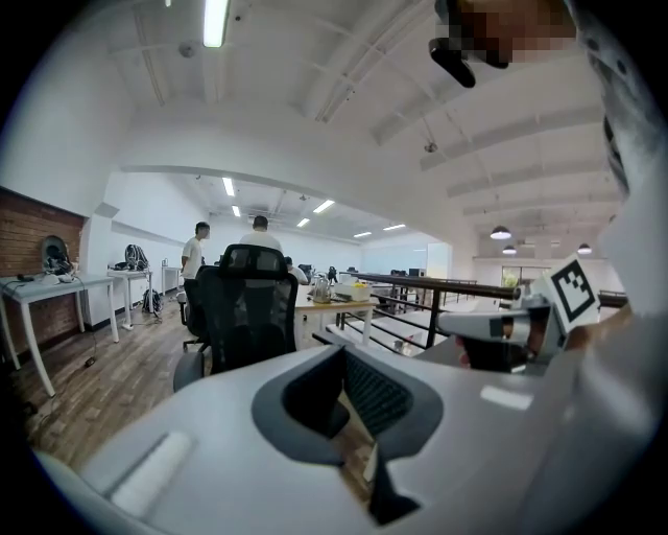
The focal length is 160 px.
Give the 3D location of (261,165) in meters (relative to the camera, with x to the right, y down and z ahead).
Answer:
(-1.014, -1.346, 1.726)

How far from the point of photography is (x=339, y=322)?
2484 mm

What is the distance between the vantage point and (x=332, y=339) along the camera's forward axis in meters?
0.69

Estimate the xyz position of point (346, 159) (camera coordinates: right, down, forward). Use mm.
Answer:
(123, -1830, 2332)

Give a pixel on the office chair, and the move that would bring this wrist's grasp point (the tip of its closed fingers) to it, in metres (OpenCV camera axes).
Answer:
[245,312], offset (-0.468, 0.170, 0.586)

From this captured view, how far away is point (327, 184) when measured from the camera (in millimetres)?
2207

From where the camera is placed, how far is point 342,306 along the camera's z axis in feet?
4.38

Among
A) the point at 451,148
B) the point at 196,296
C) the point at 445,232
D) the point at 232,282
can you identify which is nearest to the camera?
the point at 232,282

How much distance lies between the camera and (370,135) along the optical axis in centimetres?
249.0

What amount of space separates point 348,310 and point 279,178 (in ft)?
6.17

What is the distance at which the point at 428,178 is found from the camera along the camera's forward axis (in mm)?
3451

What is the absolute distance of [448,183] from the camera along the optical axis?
3444mm

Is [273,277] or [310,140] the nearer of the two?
[273,277]

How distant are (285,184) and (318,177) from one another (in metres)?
0.51

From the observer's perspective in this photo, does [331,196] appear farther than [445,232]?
No

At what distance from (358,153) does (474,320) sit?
10.293ft

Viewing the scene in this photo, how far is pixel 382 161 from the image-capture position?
2717mm

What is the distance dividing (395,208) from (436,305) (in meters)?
2.42
